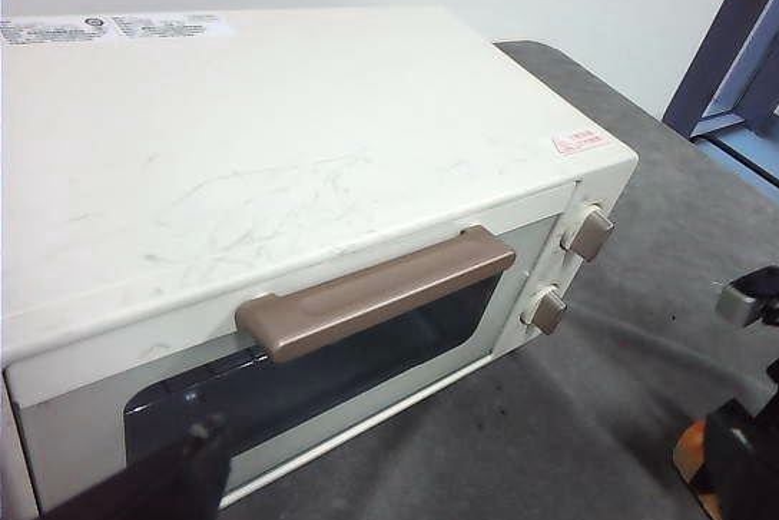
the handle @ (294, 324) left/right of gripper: left
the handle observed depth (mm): 246
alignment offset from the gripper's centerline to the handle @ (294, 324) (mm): left by 67, down by 31
